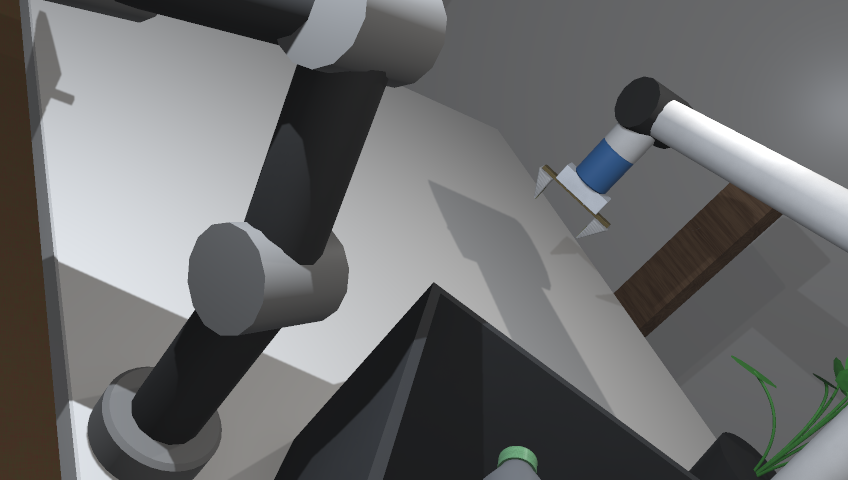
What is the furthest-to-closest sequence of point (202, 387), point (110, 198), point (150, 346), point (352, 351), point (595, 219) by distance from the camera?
point (595, 219) > point (352, 351) > point (110, 198) > point (150, 346) > point (202, 387)

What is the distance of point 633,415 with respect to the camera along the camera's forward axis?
1.180 metres

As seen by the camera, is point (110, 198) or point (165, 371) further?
point (110, 198)

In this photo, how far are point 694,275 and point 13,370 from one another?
1.453 m

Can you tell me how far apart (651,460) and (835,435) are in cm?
23.0

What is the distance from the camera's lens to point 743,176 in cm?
90.9

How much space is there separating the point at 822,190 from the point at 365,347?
53.2cm

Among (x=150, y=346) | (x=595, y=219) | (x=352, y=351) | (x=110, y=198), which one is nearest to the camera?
(x=150, y=346)

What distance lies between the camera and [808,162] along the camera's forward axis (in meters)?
2.563

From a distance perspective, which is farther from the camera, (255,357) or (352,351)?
(352,351)

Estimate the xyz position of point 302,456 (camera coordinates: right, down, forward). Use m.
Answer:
(-0.098, 0.174, 0.616)

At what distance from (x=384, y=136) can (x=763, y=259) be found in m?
1.816

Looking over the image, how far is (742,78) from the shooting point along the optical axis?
2643mm

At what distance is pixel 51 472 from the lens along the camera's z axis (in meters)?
1.321

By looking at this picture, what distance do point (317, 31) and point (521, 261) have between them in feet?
3.107

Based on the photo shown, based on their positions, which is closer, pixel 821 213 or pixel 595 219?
pixel 821 213

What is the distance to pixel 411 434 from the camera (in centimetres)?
67.2

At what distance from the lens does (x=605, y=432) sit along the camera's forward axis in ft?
2.091

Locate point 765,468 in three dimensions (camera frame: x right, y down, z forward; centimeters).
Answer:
(44.6, 29.8, 99.8)

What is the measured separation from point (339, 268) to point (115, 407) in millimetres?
206

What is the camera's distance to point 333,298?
1.752 ft

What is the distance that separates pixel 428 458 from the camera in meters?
0.681

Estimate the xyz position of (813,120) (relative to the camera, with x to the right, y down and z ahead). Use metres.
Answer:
(1.296, -0.398, 2.544)
